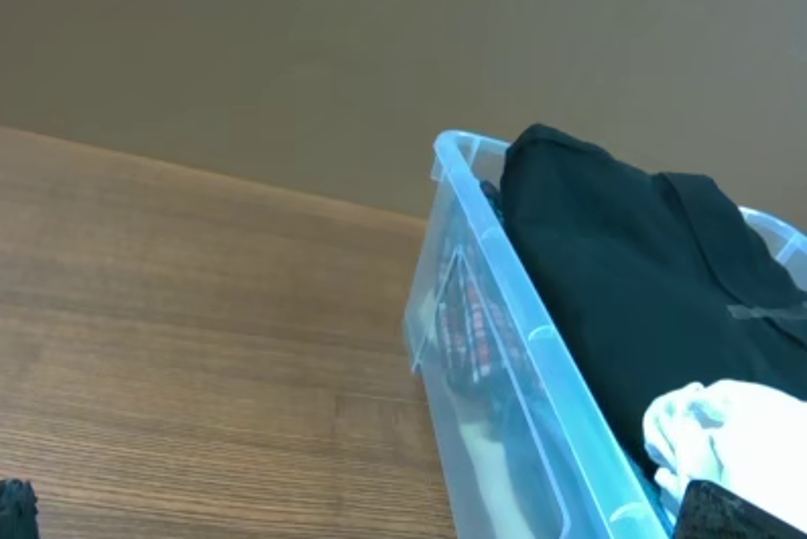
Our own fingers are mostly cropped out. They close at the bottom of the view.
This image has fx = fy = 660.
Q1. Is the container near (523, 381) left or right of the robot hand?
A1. right

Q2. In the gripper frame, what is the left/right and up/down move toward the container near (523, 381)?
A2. 6.1 cm right, 7.2 cm down

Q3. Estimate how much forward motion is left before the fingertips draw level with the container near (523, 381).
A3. 13.6 cm

